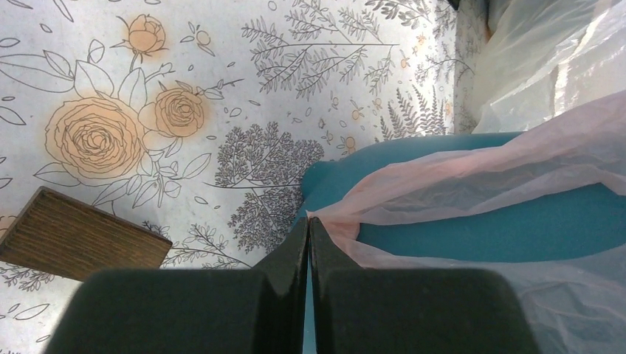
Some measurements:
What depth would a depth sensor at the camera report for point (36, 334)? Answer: 5.5 in
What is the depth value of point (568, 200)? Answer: 5.1 in
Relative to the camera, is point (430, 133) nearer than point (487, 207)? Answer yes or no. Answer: No
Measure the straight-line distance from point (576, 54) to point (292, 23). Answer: 11.9 in
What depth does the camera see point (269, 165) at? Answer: 8.5 in
